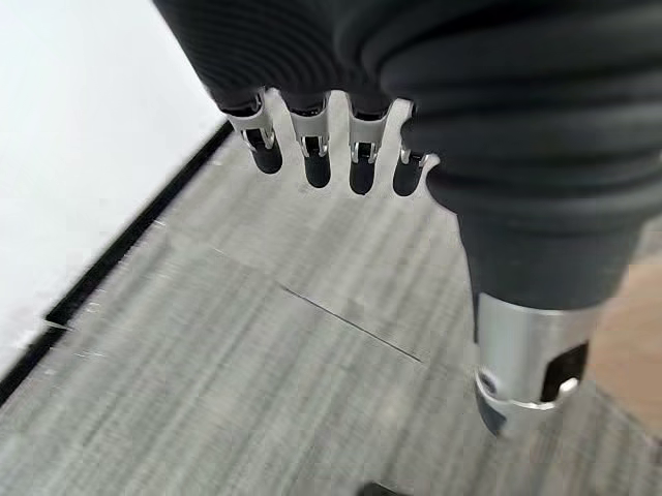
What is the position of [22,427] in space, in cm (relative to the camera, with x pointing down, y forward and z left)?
(28.5, 56.2, 55.4)

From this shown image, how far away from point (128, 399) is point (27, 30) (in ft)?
1.859

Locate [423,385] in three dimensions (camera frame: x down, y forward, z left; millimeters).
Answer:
(208, 559, -146)

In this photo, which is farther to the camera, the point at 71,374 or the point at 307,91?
the point at 71,374

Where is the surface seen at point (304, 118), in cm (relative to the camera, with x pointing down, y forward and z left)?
(-6.5, 14.4, 1.5)

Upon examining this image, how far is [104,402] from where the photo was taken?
1.882 ft

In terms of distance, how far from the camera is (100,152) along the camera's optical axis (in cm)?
57.0

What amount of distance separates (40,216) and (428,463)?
74.1 cm

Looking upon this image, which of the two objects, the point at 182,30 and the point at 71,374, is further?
the point at 71,374

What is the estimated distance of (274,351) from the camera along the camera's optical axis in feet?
1.952

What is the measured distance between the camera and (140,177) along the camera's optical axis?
65.6cm

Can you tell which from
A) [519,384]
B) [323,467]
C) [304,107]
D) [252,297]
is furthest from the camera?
[252,297]

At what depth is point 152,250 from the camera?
688 millimetres

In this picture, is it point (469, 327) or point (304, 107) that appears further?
point (469, 327)

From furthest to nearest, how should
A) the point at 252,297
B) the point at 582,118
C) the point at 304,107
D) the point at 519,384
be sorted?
1. the point at 252,297
2. the point at 304,107
3. the point at 519,384
4. the point at 582,118

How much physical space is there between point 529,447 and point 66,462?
0.756m

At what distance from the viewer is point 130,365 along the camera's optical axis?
596 mm

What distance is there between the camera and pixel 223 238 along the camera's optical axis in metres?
0.694

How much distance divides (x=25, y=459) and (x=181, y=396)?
27.6cm

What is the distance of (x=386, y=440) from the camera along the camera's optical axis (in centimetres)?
53.1

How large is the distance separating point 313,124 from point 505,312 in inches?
4.80

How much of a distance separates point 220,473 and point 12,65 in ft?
2.136

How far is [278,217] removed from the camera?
708 millimetres
